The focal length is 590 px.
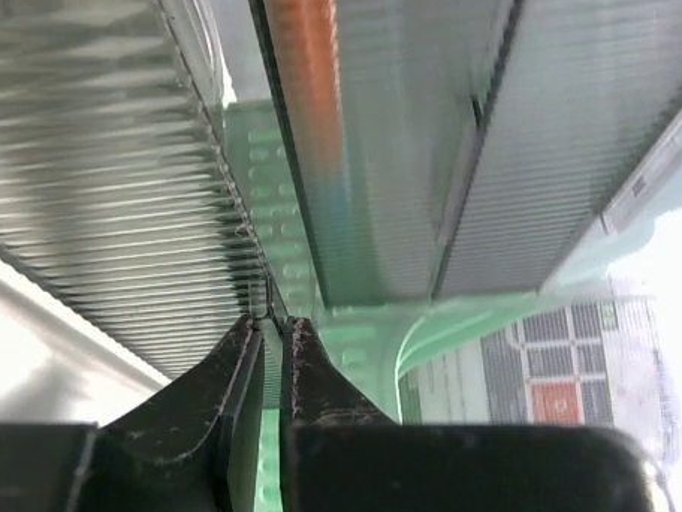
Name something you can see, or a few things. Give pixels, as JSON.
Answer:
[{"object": "drawer lip", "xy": [250, 250]}]

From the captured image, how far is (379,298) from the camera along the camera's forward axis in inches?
11.12

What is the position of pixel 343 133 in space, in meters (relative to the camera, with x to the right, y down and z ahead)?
(0.000, -0.032, 0.154)

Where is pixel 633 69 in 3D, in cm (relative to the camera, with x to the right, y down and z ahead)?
(6.5, -4.1, 13.5)

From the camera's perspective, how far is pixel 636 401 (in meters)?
0.459

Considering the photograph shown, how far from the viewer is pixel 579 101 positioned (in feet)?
0.472

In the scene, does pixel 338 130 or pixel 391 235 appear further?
pixel 391 235

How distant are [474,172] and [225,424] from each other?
0.117 m

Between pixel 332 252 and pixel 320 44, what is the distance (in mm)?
113

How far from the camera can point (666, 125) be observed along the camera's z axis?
158mm

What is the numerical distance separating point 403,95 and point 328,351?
0.179 m

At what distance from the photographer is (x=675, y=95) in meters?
0.146

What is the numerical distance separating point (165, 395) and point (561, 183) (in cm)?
13.8

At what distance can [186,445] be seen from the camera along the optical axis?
0.219ft

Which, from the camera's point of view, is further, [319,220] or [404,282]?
[404,282]

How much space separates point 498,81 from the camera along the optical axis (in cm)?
13.5

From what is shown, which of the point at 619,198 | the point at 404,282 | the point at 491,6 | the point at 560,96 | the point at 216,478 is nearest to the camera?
the point at 216,478

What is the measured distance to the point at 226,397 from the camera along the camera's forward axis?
0.089 metres
